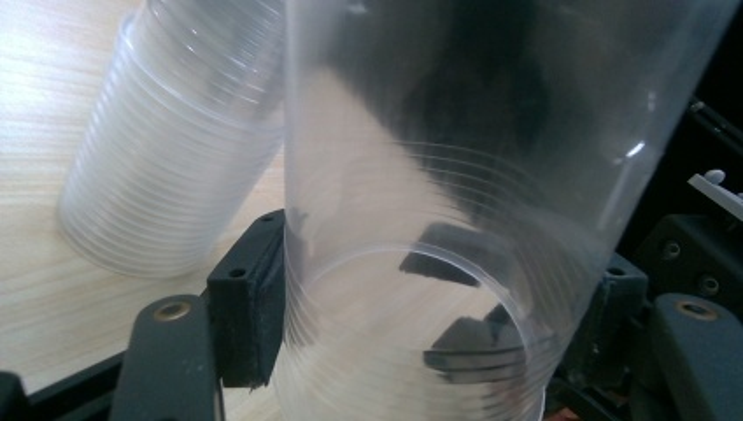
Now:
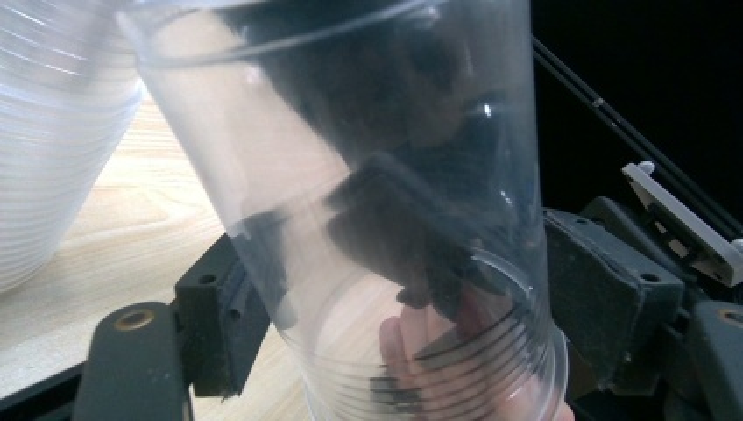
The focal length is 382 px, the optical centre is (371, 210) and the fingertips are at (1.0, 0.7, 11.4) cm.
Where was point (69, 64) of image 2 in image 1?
[255, 95]
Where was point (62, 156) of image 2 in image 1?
[236, 169]
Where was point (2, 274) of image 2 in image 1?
[172, 260]
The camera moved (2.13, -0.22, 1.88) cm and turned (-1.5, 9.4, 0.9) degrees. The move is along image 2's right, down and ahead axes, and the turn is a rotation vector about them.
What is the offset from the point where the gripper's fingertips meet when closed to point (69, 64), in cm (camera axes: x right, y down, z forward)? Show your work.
In image 1: (255, 95)
Lens distortion: small
Without the rotation = (255, 95) rotated by (1.5, -9.4, -0.9) degrees = (179, 78)
Shift in x = 179 - 69 = 110 px
Pixels from centre = 179 - 371 = -192 px
Depth = (focal length × move right - pixels from centre × move ahead) / shift = (382 × 2.13 - (-192) × 1.88) / 110 = (813.66 - (-360.96)) / 110 = 1174.62 / 110 = 10.7 cm
Right of the camera ≈ -8.6 cm
Down from the camera ≈ -4.2 cm
Offset = (right, down, depth) - fingertips = (-8.6, -4.2, 10.7) - (1.0, 0.7, 11.4) = (-9.6, -4.9, -0.7) cm
Would closing now pinch that exact spot? no
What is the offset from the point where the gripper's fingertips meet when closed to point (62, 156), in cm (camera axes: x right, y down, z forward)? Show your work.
In image 1: (236, 169)
Lens distortion: small
Without the rotation = (236, 169) rotated by (1.5, -9.4, -0.9) degrees = (159, 158)
Shift in x = 159 - 62 = 97 px
Pixels from centre = 159 - 371 = -212 px
Depth = (focal length × move right - pixels from centre × move ahead) / shift = (382 × 2.13 - (-212) × 1.88) / 97 = (813.66 - (-398.56)) / 97 = 1212.22 / 97 = 12.5 cm
Right of the camera ≈ -10.3 cm
Down from the camera ≈ -1.8 cm
Offset = (right, down, depth) - fingertips = (-10.3, -1.8, 12.5) - (1.0, 0.7, 11.4) = (-11.3, -2.5, 1.1) cm
Would closing now pinch that exact spot? no
